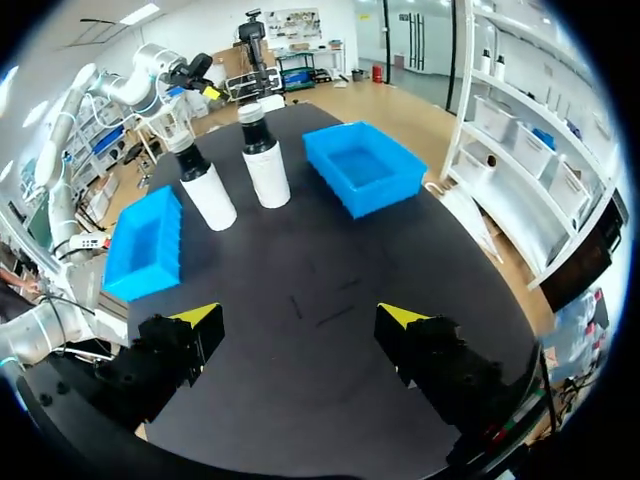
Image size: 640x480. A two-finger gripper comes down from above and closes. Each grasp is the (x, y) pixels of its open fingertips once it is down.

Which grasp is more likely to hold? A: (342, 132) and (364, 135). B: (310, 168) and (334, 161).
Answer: B

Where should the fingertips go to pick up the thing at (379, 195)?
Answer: [[309, 168], [336, 162]]

